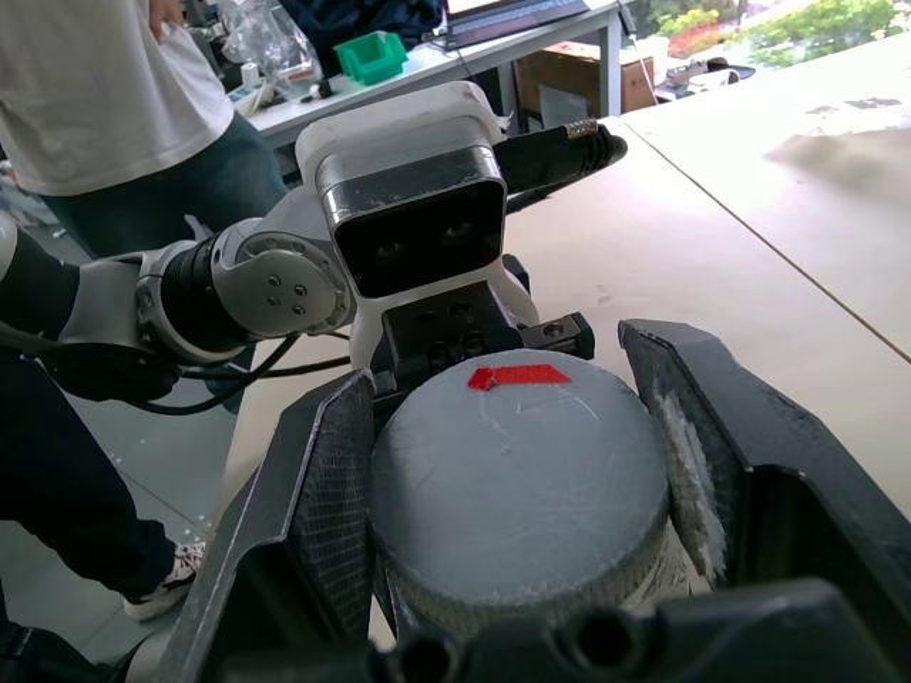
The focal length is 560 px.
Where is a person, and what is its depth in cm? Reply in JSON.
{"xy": [128, 101], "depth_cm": 93.9}
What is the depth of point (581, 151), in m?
0.178
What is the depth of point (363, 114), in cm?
13.8
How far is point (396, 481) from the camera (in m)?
0.088
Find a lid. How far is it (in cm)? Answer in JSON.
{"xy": [520, 484], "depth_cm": 8.2}
